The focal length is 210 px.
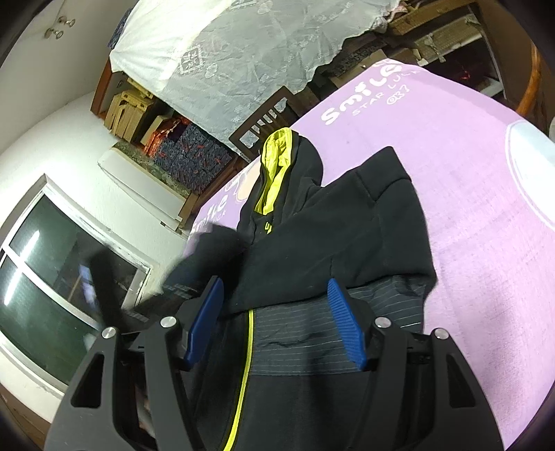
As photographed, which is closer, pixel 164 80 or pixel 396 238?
pixel 396 238

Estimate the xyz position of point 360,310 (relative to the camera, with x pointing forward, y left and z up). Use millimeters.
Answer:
(84, -38, -37)

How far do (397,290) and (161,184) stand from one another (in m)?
1.69

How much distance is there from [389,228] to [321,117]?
1.343 feet

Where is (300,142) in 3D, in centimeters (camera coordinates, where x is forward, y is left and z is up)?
(43.4, -5.5, 18.3)

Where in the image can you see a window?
(52,278)

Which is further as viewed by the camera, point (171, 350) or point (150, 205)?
point (150, 205)

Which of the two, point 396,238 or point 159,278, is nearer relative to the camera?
point 396,238

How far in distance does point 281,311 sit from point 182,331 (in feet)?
0.49

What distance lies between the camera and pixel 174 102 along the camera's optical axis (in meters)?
0.94

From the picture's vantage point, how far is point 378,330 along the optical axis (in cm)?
6.8

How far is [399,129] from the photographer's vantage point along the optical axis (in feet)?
0.80

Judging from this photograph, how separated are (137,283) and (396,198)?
1.52m

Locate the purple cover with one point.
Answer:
(479, 180)

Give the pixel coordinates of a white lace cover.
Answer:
(243, 52)

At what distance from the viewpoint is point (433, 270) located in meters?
0.12

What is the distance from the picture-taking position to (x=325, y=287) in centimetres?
18.1

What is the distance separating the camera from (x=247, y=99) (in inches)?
36.91

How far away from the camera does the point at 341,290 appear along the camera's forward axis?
0.10 m

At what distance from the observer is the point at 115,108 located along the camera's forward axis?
1.07 meters

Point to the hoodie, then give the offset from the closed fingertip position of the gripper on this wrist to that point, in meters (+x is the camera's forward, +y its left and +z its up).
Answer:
(347, 236), offset (0.058, -0.065, 0.028)

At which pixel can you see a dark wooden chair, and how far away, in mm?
[267, 121], 884 mm
